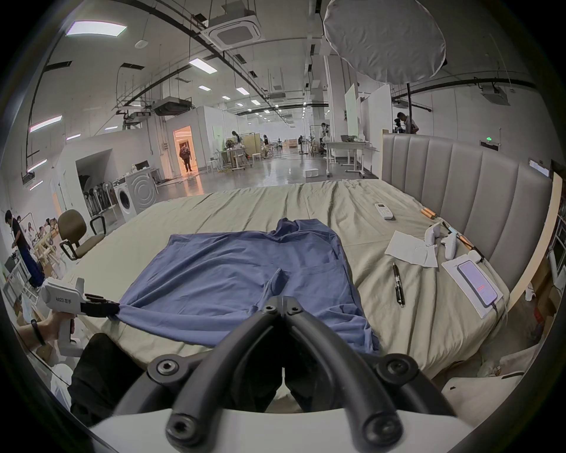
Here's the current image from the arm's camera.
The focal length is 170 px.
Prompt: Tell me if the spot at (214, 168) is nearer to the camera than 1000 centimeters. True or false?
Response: true

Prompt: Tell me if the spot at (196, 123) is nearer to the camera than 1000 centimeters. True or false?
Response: true

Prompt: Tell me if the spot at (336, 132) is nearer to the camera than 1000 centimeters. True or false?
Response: true

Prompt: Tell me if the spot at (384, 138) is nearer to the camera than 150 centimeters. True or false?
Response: true

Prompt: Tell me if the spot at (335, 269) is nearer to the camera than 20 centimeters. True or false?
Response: false

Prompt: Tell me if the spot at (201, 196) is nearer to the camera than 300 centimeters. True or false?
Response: true

